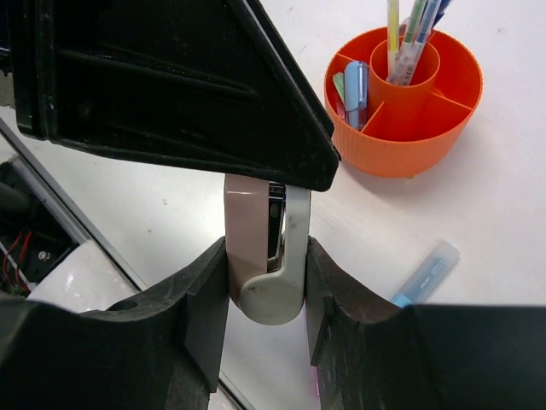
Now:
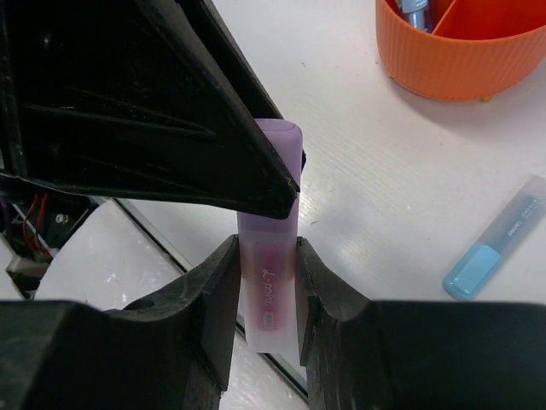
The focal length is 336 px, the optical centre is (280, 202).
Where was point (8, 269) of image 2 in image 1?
out of view
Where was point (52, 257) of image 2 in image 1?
[30, 290]
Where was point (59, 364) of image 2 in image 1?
on the gripper
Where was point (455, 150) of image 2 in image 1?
[385, 216]
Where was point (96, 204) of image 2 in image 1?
[77, 243]
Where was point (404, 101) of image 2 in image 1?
[348, 172]
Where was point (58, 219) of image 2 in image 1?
[40, 256]
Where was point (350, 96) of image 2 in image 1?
hidden
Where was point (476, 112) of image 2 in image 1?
[402, 186]
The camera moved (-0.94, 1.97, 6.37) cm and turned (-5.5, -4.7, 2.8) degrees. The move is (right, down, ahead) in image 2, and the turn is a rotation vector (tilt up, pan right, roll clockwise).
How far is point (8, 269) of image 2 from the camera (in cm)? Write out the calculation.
In image 1: out of view, so can't triangulate
Estimated depth ≈ 39.1 cm
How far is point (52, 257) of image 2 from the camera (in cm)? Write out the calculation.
In image 1: (30, 290)
Lens distortion: small
With the camera's turn undone = (30, 290) rotated by (5.5, 4.7, -2.8) degrees = (78, 263)
Shift in x = 78 - 52 = 26 px
Pixels from centre = 78 - 280 = -202 px
Depth = (focal length × move right - pixels from centre × move ahead) / shift = (336 × (-0.94) - (-202) × 6.37) / 26 = (-315.84 - (-1286.74)) / 26 = 970.9 / 26 = 37.3 cm
